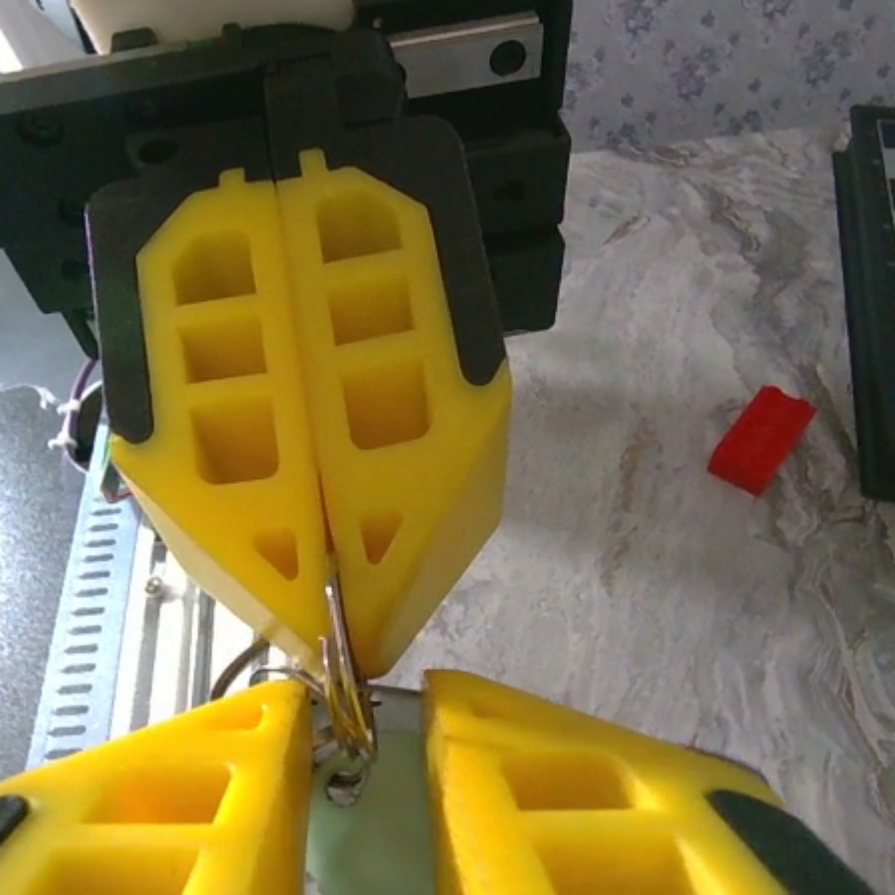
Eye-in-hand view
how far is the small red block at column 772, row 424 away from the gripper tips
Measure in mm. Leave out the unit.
417
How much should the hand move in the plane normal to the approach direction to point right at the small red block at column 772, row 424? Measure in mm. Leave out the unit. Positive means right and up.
[233, -119]
